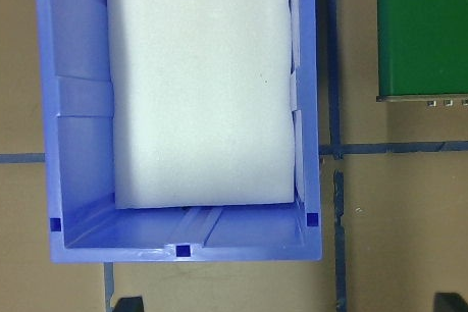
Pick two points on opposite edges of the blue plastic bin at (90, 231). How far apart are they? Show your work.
Physical size ≈ 20.0 cm
Edge pixels: (42, 79), (315, 72)
Size in pixels = sqrt((315 - 42)^2 + (79 - 72)^2) = 273 px
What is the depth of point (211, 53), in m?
0.444
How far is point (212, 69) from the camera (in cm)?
44.4
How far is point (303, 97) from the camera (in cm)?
33.6
